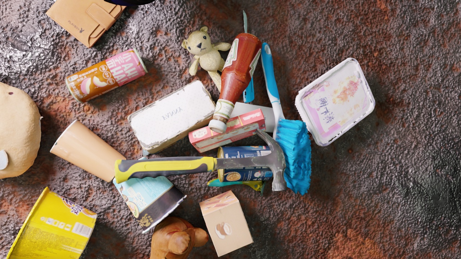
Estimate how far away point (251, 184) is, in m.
0.711
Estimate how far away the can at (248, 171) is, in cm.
70.2
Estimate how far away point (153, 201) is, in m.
0.604
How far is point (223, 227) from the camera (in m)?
0.651
